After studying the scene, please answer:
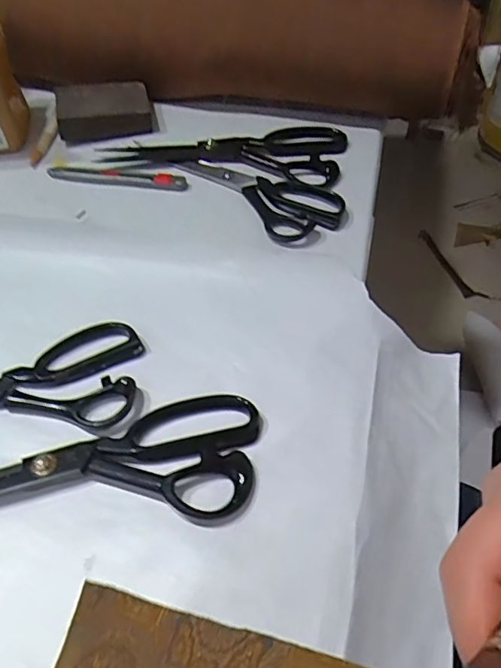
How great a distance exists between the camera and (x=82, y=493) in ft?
1.08

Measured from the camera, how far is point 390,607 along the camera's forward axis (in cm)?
29.8

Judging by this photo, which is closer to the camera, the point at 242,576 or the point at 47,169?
the point at 242,576

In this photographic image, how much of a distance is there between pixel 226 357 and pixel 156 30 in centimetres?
38.9

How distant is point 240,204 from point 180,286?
12.2cm

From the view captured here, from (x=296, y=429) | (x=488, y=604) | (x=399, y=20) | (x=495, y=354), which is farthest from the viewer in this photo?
(x=495, y=354)

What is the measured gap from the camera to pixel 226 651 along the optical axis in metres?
0.17

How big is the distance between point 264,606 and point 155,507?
0.09 meters

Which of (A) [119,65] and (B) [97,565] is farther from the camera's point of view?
(A) [119,65]

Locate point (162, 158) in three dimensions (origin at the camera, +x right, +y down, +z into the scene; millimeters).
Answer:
(-91, -180, 549)

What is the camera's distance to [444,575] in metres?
0.18

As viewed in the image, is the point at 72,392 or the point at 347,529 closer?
the point at 347,529

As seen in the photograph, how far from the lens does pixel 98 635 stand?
0.689 ft

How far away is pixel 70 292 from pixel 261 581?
262 millimetres

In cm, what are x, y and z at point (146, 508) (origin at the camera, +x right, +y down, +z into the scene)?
(-6.3, 10.6, 32.4)

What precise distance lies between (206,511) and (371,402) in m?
0.14

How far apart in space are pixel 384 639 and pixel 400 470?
0.10 m

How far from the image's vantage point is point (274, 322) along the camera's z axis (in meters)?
0.41

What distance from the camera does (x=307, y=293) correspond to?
421 mm

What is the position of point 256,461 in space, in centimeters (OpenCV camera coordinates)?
(0.4, 8.1, 34.1)

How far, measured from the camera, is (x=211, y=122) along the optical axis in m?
0.62

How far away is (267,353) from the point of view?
1.303 ft

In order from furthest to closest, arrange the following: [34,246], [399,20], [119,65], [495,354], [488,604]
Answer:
[495,354] > [119,65] > [399,20] > [34,246] > [488,604]
